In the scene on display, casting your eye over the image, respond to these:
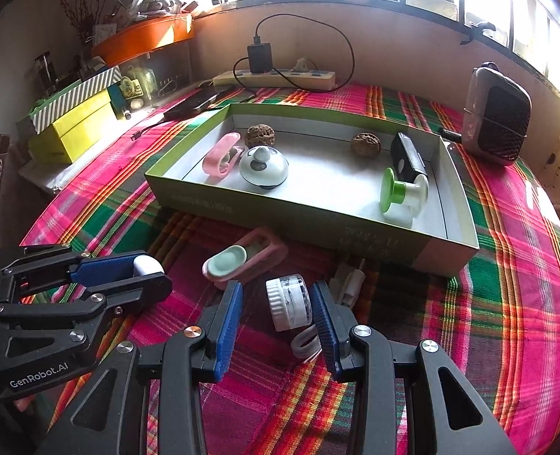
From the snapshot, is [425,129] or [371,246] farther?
[425,129]

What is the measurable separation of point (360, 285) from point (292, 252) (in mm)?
50

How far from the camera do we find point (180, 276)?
14.2 centimetres

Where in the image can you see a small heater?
(498, 116)

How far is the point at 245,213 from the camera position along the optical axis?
0.149m

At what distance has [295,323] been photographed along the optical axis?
10.3 centimetres

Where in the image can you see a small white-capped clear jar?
(289, 301)

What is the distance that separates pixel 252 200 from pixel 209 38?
23.52 inches

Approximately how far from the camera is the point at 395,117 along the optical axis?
29.5 centimetres

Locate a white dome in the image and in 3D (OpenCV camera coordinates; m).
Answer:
[263, 169], at (-0.013, -0.046, 0.179)

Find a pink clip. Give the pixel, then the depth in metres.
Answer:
[222, 158], 0.188 metres

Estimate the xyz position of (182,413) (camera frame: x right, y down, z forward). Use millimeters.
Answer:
(-25, 48, 41)

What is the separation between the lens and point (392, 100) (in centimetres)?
35.2

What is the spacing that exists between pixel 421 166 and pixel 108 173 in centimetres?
35.8

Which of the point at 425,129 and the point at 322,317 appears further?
the point at 425,129

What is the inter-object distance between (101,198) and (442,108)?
61.2 cm

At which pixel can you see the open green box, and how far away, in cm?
[351,237], 13.0 cm

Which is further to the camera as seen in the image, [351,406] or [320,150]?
[320,150]

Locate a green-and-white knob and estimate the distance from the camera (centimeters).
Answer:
[400, 191], 14.7 centimeters

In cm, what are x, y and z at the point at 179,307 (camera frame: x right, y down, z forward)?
(-6.2, 5.0, 12.7)

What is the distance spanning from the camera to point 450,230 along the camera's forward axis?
143 mm

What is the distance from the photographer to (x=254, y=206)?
140 millimetres

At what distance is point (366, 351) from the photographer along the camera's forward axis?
6.7 centimetres
